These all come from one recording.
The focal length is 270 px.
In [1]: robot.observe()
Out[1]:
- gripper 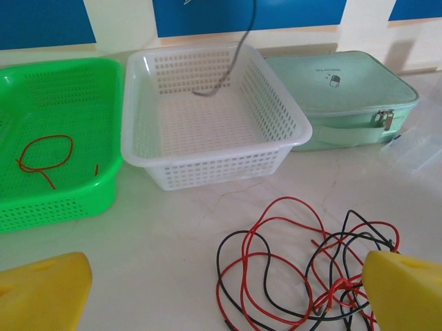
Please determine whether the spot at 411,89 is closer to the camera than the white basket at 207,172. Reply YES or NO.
NO.
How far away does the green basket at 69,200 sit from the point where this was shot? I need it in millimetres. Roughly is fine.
Roughly 342 mm.
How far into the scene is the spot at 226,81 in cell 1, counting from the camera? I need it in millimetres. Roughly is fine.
Roughly 634 mm.
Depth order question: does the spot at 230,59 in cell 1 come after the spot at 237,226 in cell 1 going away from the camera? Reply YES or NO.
YES.
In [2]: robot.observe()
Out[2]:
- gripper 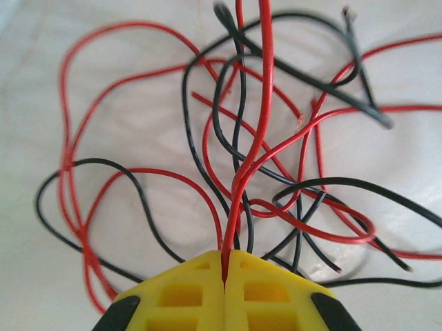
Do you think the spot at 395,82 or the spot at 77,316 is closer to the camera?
The spot at 395,82.
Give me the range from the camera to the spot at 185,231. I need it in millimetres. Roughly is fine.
Roughly 185 mm.
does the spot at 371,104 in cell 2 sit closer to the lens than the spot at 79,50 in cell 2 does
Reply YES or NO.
YES.
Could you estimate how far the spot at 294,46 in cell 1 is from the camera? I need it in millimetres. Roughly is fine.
Roughly 641 mm.
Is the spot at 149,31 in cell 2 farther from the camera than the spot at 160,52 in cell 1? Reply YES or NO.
NO.
